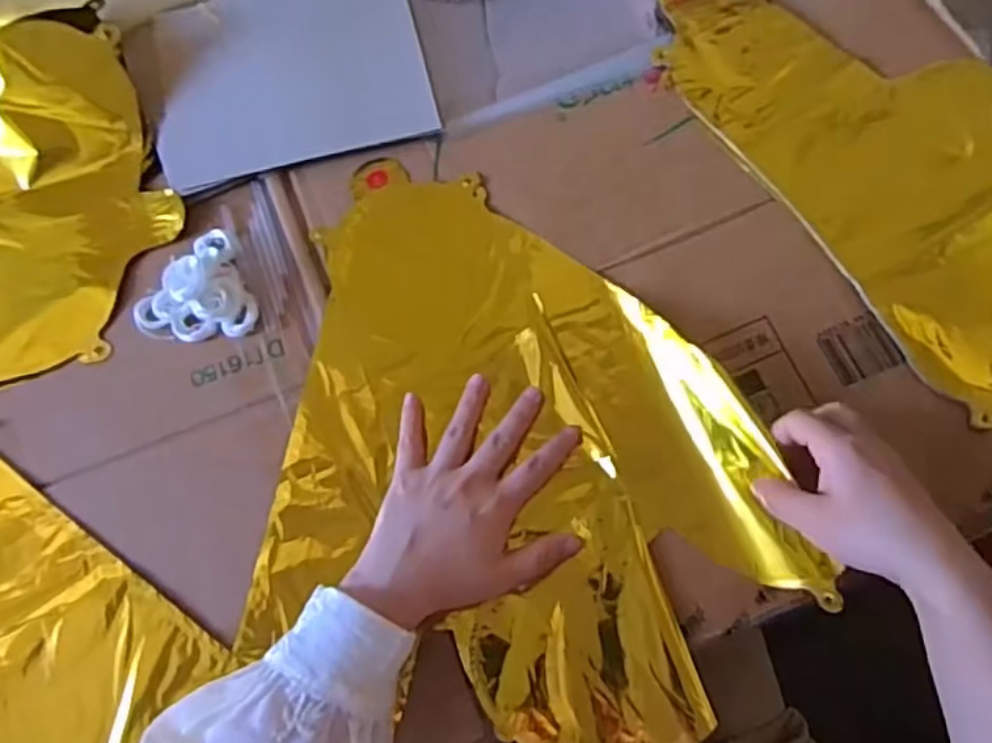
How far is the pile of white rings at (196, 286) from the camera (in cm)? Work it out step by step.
Opposite edges: (131, 312), (260, 312)
Physical size ≈ 8.5 cm
Size in pixels = 260 - 131 = 129 px
Focal length ≈ 770 px
Distance from the camera = focal length × physical size / size in pixels = 770 × 8.5 / 129 = 50.7 cm
